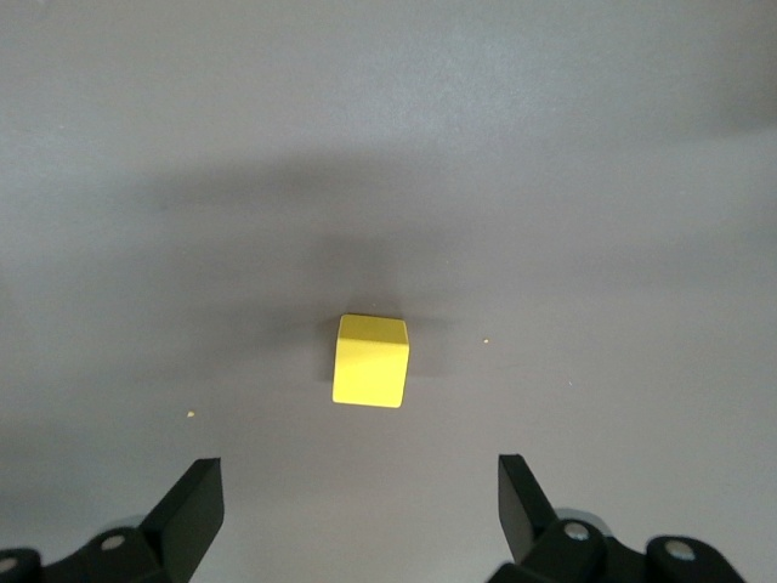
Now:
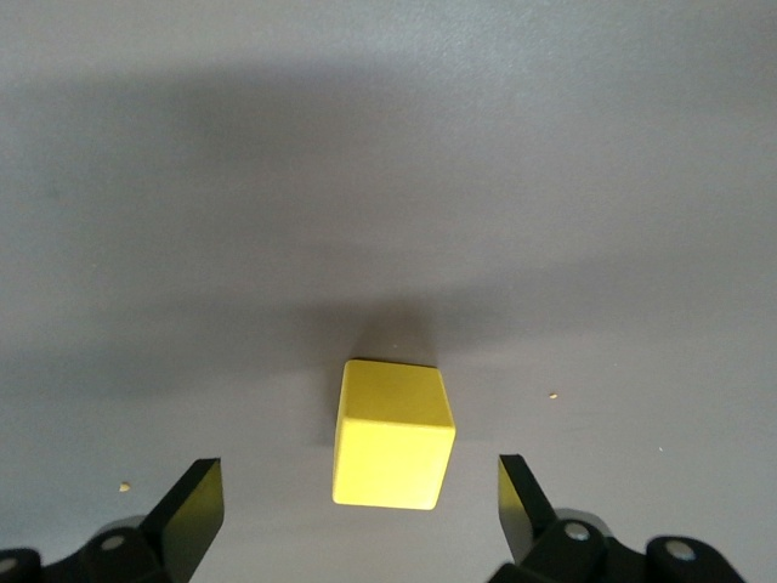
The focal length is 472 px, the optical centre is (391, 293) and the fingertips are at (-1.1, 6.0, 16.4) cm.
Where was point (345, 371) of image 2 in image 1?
[341, 319]
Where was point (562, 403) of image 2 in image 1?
[494, 347]
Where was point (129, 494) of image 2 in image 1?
[193, 419]
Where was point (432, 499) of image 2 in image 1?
[397, 398]
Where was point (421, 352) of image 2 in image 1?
[392, 309]
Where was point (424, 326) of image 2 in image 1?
[394, 290]
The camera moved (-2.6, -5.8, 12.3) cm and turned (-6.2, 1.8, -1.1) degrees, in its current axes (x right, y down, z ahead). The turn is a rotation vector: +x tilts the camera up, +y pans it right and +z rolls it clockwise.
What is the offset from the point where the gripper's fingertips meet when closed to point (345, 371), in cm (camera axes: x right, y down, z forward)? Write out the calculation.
In image 1: (341, 319)
Lens distortion: small
With the camera's turn undone = (341, 319) rotated by (6.2, -1.8, 1.1) degrees = (326, 267)
Disparity in y = 267 - 371 = -104 px
Pixels from centre = 267 - 293 = -26 px
Depth = (focal length · move down - pixels from centre · move ahead) / disparity = (472 · (-5.8) - (-26) · 12.3) / (-104) = (-2737.6 - (-319.8)) / (-104) = -2417.8 / (-104) = 23.2 cm
Right of the camera = (x - centre x) · depth / focal length = (345 - 391) · 23.2 / 472 = -2.3 cm
Down from the camera = (y - centre y) · depth / focal length = (371 - 293) · 23.2 / 472 = 3.8 cm
Offset = (right, down, depth) - fingertips = (-2.3, 3.8, 23.2) - (-1.1, 6.0, 16.4) = (-1.2, -2.2, 6.8) cm
Between the fingers? no
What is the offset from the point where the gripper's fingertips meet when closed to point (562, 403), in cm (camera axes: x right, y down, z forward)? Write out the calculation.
In image 1: (494, 347)
Lens distortion: small
With the camera's turn undone = (494, 347) rotated by (6.2, -1.8, 1.1) degrees = (477, 297)
Disparity in y = 297 - 403 = -106 px
Pixels from centre = 297 - 293 = 4 px
Depth = (focal length · move down - pixels from centre · move ahead) / disparity = (472 · (-5.8) - 4 · 12.3) / (-106) = (-2737.6 - 49.2) / (-106) = -2786.8 / (-106) = 26.3 cm
Right of the camera = (x - centre x) · depth / focal length = (562 - 391) · 26.3 / 472 = 9.5 cm
Down from the camera = (y - centre y) · depth / focal length = (403 - 293) · 26.3 / 472 = 6.1 cm
Offset = (right, down, depth) - fingertips = (9.5, 6.1, 26.3) - (-1.1, 6.0, 16.4) = (10.6, 0.1, 9.9) cm
Between the fingers? no
